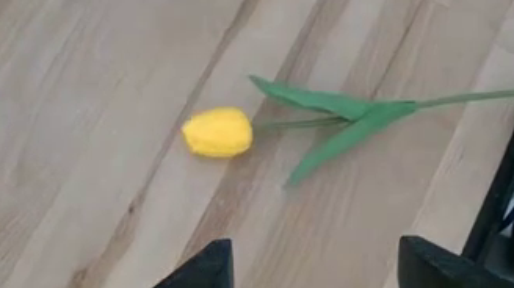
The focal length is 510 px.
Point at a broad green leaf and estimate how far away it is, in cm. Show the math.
Pixel: (389, 111)
Endpoints: (293, 170), (405, 102)
Size in pixels = sqrt((405 - 293)^2 + (170 - 102)^2) = 131 px
Actual size: about 10.1 cm
Depth = focal length * actual size / size in pixels = 510 * 10.1 / 131 = 39.3 cm
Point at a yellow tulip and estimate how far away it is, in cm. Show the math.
Pixel: (218, 129)
Endpoints: (186, 137), (251, 129)
Size in pixels = sqrt((251 - 186)^2 + (137 - 129)^2) = 65 px
Actual size: about 4.3 cm
Depth = focal length * actual size / size in pixels = 510 * 4.3 / 65 = 33.7 cm
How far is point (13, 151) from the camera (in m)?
0.339
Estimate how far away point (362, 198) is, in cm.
37.6
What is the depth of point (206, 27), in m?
0.368
